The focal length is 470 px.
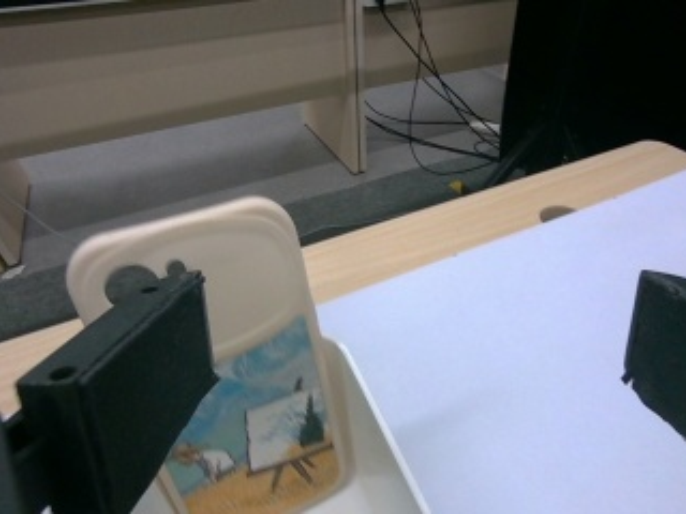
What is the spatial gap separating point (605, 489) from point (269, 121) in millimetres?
2231

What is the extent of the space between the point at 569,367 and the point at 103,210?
1785 mm

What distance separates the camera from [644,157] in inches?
22.04

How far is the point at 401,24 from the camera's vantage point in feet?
4.99

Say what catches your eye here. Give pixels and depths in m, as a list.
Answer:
- upright phone case (239, 354): 0.197 m
- white bin (382, 461): 0.194 m

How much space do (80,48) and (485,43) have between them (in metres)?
1.33

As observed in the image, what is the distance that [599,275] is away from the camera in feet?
1.23

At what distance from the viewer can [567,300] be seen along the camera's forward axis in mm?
358

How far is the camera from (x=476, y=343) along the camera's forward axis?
331mm

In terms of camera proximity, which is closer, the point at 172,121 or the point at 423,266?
the point at 423,266

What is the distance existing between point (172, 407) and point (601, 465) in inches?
10.56

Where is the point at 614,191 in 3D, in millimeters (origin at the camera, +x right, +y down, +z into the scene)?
(310, -75, 506)

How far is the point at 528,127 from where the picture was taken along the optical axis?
4.652 feet

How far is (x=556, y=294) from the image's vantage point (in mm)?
364

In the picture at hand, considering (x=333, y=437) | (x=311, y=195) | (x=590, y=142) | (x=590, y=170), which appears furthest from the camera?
(x=311, y=195)

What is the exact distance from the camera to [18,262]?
1543 mm

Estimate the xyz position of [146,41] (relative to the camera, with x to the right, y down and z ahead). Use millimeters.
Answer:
(-540, -597, 1327)

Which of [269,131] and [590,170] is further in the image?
[269,131]
